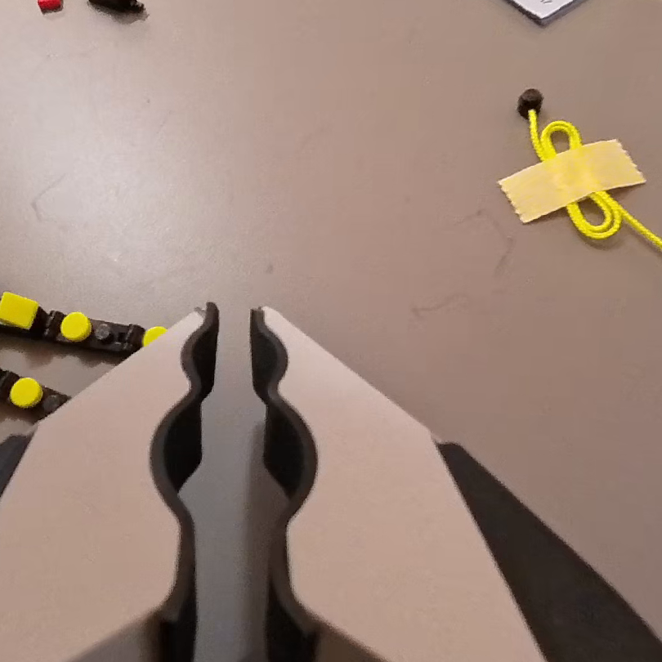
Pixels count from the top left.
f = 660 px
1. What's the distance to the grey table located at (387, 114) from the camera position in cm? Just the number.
20.8
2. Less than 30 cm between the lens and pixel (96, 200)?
Yep.
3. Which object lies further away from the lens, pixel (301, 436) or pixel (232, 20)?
pixel (232, 20)
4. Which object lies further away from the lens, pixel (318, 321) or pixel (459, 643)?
pixel (318, 321)
